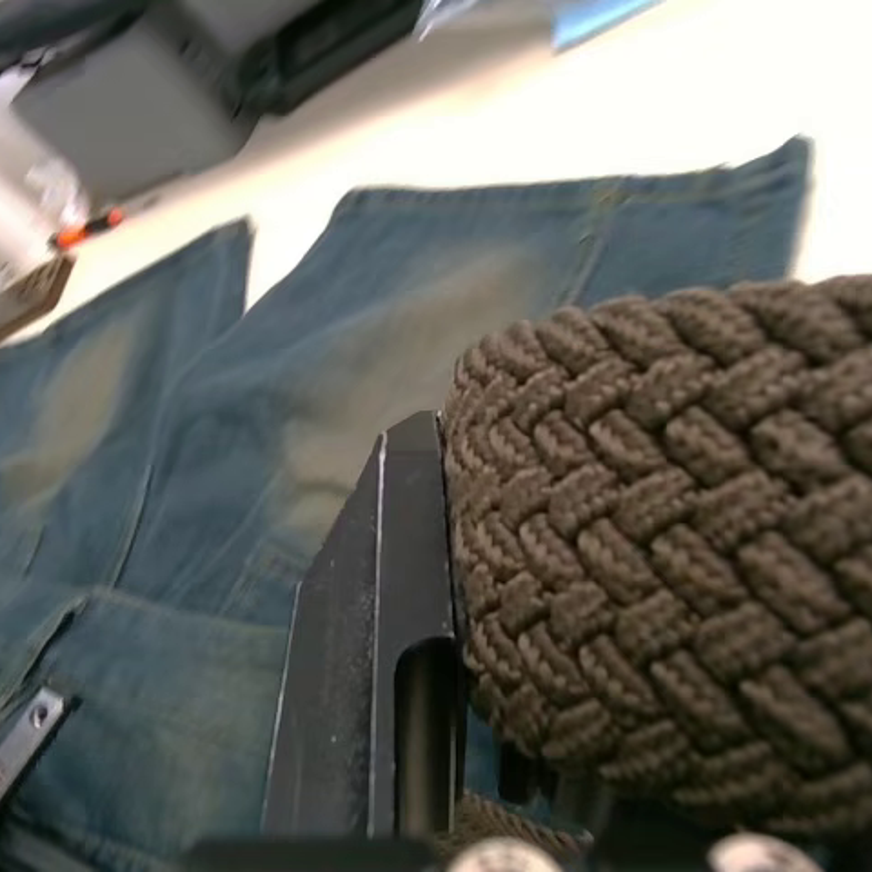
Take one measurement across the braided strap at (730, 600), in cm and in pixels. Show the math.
Actual size ≈ 4.3 cm
Edges: (730, 293), (730, 822)
Size in pixels = 822 − 293 = 529 px
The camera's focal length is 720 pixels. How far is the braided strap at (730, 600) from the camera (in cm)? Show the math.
Depth = focal length × actual size / size in pixels = 720 × 4.3 / 529 = 5.9 cm
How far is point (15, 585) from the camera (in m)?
0.36
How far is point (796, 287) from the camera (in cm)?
6.1
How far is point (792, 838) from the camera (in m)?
0.05
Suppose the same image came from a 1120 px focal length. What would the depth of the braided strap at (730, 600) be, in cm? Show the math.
Depth = focal length × actual size / size in pixels = 1120 × 4.3 / 529 = 9.1 cm
